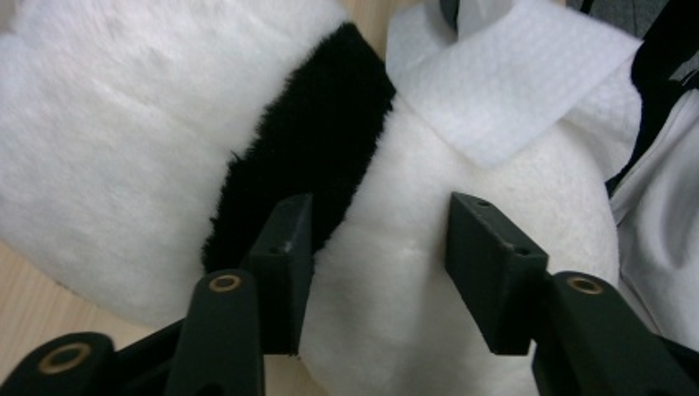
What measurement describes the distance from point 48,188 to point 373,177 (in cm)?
10.9

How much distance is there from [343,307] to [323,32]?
0.344ft

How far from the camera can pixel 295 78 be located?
0.431ft

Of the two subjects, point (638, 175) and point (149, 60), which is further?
point (638, 175)

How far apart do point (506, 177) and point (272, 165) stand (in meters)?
0.083

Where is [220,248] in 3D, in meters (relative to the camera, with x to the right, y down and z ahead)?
(-0.044, 0.017, 0.120)

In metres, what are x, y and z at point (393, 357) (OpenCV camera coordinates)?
(0.016, 0.060, 0.135)

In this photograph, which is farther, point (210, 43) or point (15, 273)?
point (15, 273)

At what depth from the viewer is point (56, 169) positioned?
0.117 meters

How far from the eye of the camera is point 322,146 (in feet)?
0.426

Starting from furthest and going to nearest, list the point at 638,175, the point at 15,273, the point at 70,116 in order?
the point at 638,175 → the point at 15,273 → the point at 70,116

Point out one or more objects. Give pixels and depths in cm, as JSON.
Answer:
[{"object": "panda", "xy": [124, 147], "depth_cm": 12.1}, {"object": "wipe", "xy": [511, 91], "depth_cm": 12.6}]

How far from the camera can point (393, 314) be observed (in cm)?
13.2

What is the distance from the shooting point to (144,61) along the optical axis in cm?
12.0

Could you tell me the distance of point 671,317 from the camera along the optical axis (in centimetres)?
25.4

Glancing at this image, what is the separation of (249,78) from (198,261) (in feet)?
0.221

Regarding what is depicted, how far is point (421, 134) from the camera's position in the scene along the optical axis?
0.426 ft

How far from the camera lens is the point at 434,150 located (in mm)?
128
